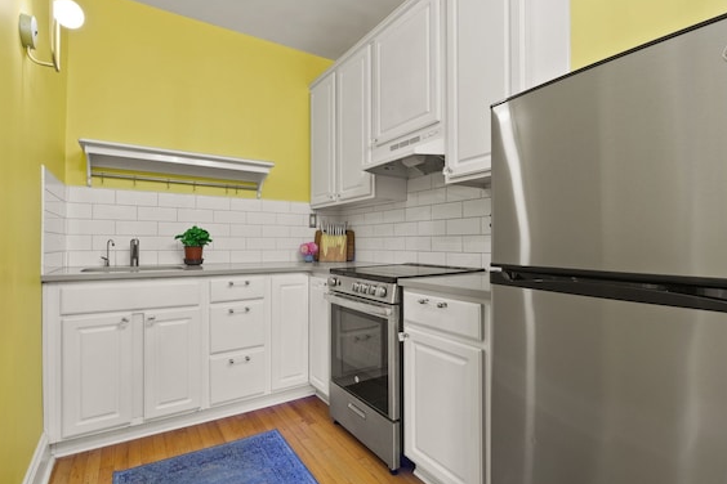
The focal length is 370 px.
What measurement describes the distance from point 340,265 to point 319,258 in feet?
1.23

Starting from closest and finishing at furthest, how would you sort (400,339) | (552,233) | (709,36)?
(709,36) < (552,233) < (400,339)

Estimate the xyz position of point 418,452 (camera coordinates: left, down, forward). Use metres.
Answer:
(-0.24, 0.94, 1.64)

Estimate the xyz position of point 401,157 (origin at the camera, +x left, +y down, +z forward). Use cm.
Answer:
(-20, -46, 205)

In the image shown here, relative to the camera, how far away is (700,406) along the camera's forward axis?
0.70 m

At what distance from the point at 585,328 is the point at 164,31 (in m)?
3.15

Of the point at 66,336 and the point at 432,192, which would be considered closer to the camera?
the point at 66,336

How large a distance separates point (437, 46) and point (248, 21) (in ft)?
5.40

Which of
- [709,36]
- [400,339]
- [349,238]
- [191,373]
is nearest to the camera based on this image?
[709,36]

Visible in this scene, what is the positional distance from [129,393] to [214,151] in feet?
5.76

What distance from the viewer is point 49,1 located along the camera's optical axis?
1.74 meters

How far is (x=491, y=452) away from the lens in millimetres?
1111

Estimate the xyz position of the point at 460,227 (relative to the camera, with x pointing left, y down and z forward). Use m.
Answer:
(-0.58, -0.09, 2.24)

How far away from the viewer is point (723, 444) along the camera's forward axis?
26.9 inches

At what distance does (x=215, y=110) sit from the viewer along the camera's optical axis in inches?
111

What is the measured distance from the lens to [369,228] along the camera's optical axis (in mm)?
3032

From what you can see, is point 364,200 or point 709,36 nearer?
point 709,36

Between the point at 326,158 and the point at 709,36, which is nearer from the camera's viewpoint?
the point at 709,36

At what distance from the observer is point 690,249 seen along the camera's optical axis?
722mm

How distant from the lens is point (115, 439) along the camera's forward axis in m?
1.94

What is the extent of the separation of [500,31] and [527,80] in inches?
10.5

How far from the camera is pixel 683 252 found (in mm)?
729

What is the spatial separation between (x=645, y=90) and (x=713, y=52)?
0.11 metres
